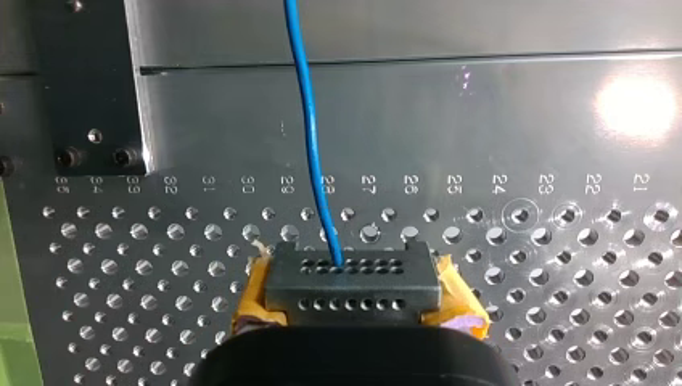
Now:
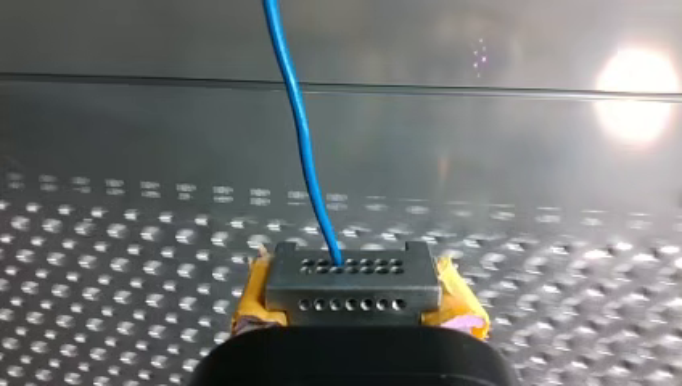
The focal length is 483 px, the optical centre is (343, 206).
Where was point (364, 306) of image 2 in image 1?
moved
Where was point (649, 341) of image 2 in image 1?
out of view
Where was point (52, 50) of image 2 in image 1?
[349, 31]
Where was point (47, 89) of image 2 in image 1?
[337, 76]
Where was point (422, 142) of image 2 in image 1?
out of view
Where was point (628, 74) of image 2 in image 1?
out of view
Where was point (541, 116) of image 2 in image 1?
out of view
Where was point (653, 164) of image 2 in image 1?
out of view
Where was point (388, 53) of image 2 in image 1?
out of view
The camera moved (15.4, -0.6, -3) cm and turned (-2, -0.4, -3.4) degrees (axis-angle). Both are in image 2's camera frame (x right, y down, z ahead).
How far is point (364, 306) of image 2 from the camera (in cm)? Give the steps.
In image 1: it moved, so can't triangulate
Depth ≈ 11.3 cm
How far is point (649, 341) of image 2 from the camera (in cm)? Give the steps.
In image 1: out of view, so can't triangulate
Depth ≈ 23.6 cm
